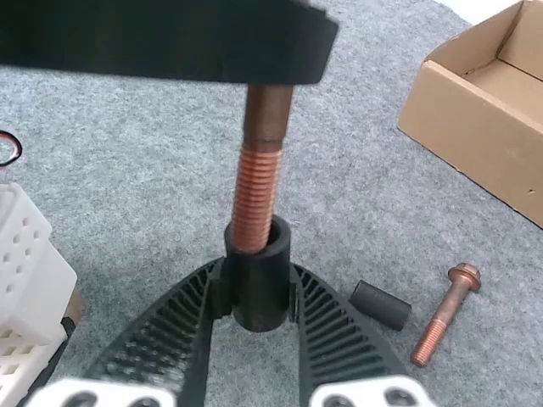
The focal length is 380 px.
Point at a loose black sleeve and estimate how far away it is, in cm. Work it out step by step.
Location: (381, 303)
Endpoints: (373, 318), (387, 292)
Apparent size = √((387 - 373)² + (318 - 292)²) = 30 px
Physical size ≈ 1.7 cm
Depth = focal length · physical size / apparent size = 380 · 1.7 / 30 = 21.5 cm
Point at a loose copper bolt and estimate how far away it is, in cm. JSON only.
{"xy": [445, 312], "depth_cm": 23.6}
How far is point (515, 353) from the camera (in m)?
0.233
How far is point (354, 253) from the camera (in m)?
0.266
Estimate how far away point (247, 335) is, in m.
0.228
